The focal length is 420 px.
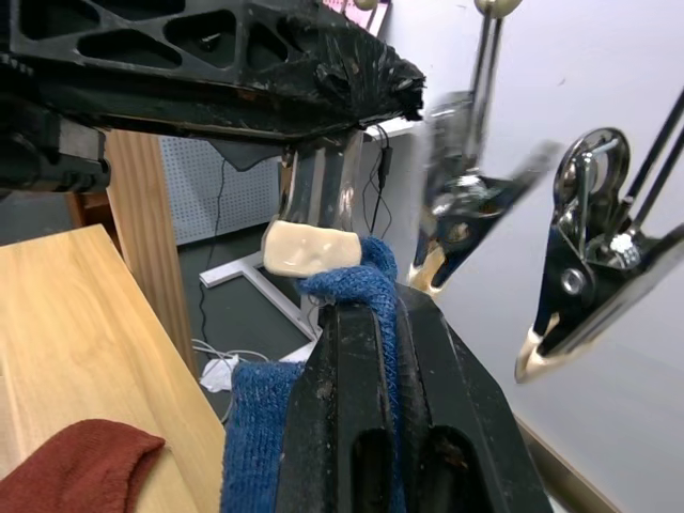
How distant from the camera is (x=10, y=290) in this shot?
0.35 meters

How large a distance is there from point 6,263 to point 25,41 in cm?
40.9

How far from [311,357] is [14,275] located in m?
0.41

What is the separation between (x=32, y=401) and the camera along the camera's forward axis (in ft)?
0.86

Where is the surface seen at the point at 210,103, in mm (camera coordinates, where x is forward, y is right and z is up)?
(77, -25, 28)

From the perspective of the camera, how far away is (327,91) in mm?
79

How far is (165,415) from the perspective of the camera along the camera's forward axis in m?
0.26

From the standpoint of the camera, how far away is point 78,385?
275 millimetres

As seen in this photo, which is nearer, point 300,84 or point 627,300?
point 300,84

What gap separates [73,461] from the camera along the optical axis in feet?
0.73

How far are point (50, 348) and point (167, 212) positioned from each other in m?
0.14

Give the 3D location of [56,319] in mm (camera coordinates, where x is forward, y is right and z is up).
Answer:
(325, -227, -53)

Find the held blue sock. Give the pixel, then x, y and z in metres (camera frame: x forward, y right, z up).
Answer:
(353, 294), at (0.086, 0.002, -0.009)

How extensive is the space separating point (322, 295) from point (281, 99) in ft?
0.13

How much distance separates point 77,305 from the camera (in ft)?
1.12

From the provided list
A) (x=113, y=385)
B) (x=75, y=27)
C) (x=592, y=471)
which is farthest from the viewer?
(x=592, y=471)

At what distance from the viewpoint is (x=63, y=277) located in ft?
1.21

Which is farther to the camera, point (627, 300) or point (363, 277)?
point (627, 300)
